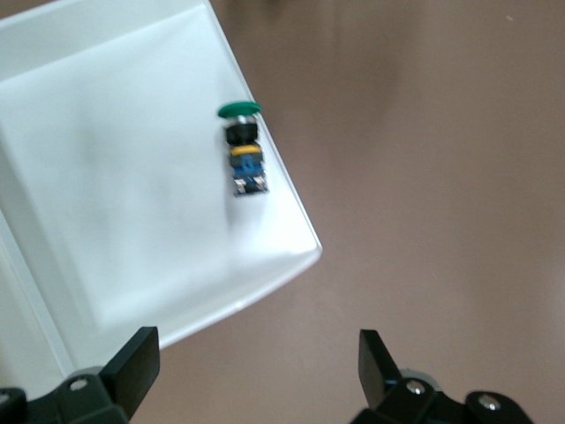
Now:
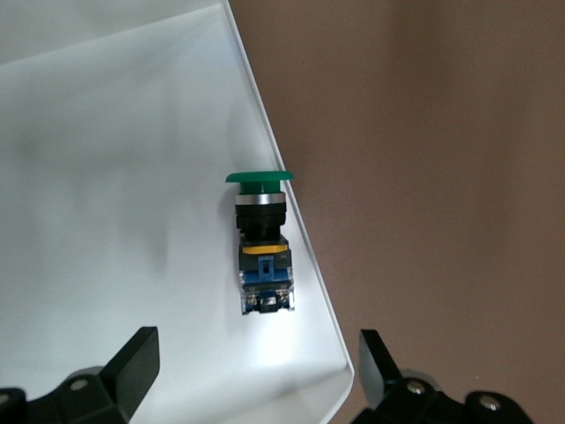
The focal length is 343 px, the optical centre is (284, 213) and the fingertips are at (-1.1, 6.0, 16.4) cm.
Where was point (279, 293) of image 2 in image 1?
[258, 182]
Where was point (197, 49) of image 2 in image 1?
[190, 34]
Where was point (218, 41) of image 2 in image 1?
[204, 28]
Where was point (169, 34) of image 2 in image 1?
[171, 26]
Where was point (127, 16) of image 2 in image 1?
[141, 17]
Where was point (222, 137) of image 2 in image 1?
[213, 89]
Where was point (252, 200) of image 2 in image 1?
[235, 123]
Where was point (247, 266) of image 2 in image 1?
[235, 163]
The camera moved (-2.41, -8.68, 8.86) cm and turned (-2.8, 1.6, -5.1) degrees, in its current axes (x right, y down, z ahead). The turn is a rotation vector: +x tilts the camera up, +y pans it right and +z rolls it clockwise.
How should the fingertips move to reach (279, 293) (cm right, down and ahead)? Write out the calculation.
In image 1: (258, 182)
Lens distortion: small
Without the rotation = (258, 182) rotated by (2.8, -1.6, 5.1) degrees = (252, 162)
Parallax in y = 162 - 293 = -131 px
Pixels from centre = 162 - 213 = -51 px
Depth = (focal length · move down - pixels from centre · move ahead) / parallax = (343 · (-8.68) - (-51) · 8.86) / (-131) = (-2977.24 - (-451.86)) / (-131) = -2525.38 / (-131) = 19.3 cm
Right of the camera = (x - centre x) · depth / focal length = (279 - 284) · 19.3 / 343 = -0.3 cm
Down from the camera = (y - centre y) · depth / focal length = (293 - 213) · 19.3 / 343 = 4.5 cm
From the fingertips = (right, down, depth) - fingertips = (-0.3, 4.5, 19.3) - (-1.1, 6.0, 16.4) = (0.8, -1.5, 2.9) cm
Between the fingers? no
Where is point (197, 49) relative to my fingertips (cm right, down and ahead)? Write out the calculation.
In image 1: (190, 34)
Lens distortion: small
Without the rotation = (190, 34) rotated by (2.8, -1.6, 5.1) degrees = (195, 2)
Parallax in y = 2 - 49 = -47 px
Pixels from centre = 2 - 213 = -211 px
Depth = (focal length · move down - pixels from centre · move ahead) / parallax = (343 · (-8.68) - (-211) · 8.86) / (-47) = (-2977.24 - (-1869.46)) / (-47) = -1107.78 / (-47) = 23.6 cm
Right of the camera ≈ -6.1 cm
Down from the camera ≈ -11.4 cm
From the fingertips = (right, down, depth) - fingertips = (-6.1, -11.4, 23.6) - (-1.1, 6.0, 16.4) = (-5.0, -17.4, 7.2) cm
Between the fingers? no
